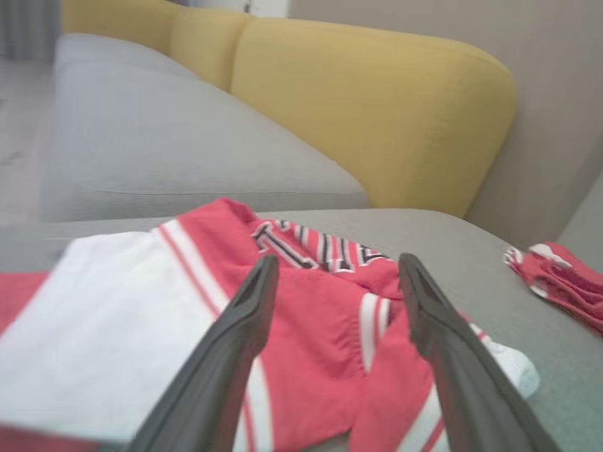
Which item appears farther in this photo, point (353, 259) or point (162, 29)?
point (162, 29)

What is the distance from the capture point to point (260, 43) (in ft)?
3.935

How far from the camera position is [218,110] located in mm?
846

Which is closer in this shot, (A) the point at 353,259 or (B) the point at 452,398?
(B) the point at 452,398

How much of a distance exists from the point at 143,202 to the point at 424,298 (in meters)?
0.434

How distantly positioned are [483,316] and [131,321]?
278 millimetres

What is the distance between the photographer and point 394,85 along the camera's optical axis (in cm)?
67.3

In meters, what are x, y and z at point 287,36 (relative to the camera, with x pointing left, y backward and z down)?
(0.042, -1.053, -0.631)

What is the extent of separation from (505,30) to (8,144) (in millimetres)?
1680

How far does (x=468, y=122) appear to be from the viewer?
2.036 feet

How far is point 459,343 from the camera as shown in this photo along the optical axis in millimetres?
66

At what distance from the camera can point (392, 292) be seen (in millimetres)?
185

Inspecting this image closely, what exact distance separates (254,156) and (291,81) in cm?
54.5

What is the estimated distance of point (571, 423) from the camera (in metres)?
0.183

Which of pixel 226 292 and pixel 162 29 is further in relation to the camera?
pixel 162 29

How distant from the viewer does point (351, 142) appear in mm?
786

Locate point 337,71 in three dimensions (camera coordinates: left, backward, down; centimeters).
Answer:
(-9.8, -83.2, -41.3)

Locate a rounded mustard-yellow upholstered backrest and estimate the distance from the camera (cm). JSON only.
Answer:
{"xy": [374, 112], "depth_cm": 72.0}
